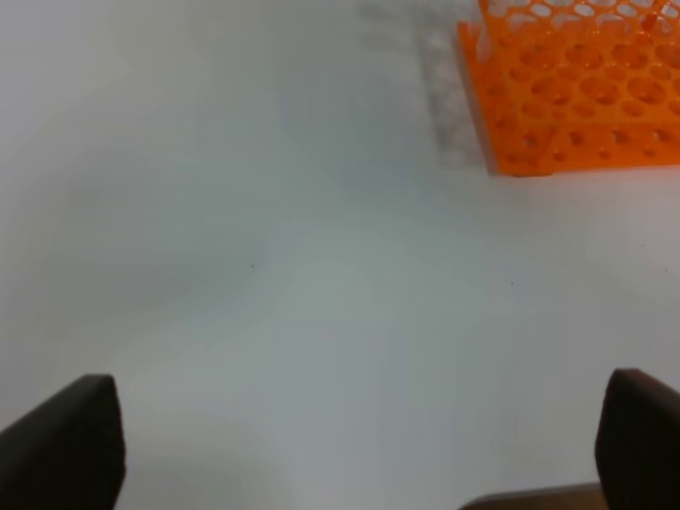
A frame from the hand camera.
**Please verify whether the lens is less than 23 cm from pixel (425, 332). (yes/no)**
No.

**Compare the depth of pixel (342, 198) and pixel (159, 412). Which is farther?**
pixel (342, 198)

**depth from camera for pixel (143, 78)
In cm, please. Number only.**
49.1

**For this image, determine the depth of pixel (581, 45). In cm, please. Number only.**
49.4

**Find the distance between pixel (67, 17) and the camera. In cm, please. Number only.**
52.1

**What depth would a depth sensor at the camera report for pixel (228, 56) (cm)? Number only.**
51.6

